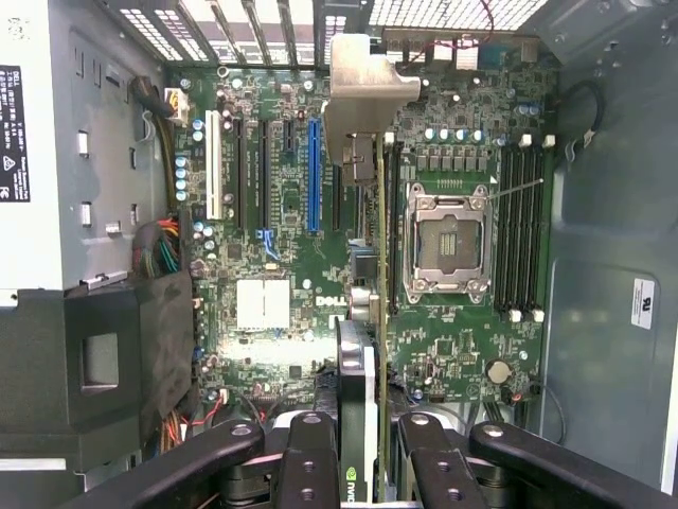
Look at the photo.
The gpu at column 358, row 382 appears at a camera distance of 12.7 centimeters.
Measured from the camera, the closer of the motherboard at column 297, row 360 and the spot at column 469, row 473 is the spot at column 469, row 473.
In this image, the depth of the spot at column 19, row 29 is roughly 19.5 centimeters.
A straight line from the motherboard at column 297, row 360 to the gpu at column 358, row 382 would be 24.8 centimeters long.
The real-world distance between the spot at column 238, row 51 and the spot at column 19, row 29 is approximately 14.5 centimeters.
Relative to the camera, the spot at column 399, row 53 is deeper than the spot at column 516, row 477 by 23.6 centimeters.
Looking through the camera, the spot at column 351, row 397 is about 12.6 centimeters away.
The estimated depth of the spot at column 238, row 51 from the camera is 30.9 centimeters.
